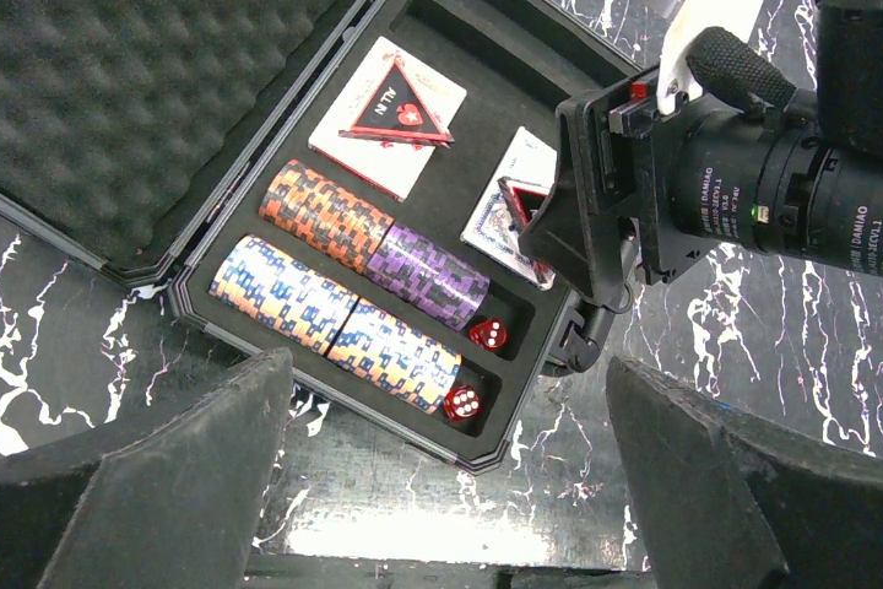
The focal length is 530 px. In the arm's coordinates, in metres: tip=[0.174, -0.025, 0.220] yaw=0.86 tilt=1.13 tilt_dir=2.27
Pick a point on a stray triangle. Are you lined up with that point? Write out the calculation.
Stray triangle: at (394, 119)
Spot straight below the gripper: (356, 392)
Gap right in the image: about 0.014 m
Gap up in the image: about 0.162 m
Image right, in the arm's axes = (cos(yaw), sin(yaw)) = (cos(0.86), sin(0.86)) = (0.652, 0.758)
Image up, in the arm's axes = (-sin(yaw), cos(yaw)) = (-0.758, 0.652)
Move = gap right * image right + gap up * image up = 0.014 * (0.652, 0.758) + 0.162 * (-0.758, 0.652) = (-0.114, 0.116) m
New position = tip + move = (0.174, -0.025) + (-0.114, 0.116) = (0.060, 0.091) m
Distance to move = sqrt((-0.114)^2 + 0.116^2) = 0.163 m
Lined up (within 0.02 m)? 0.163 >= 0.02, so no
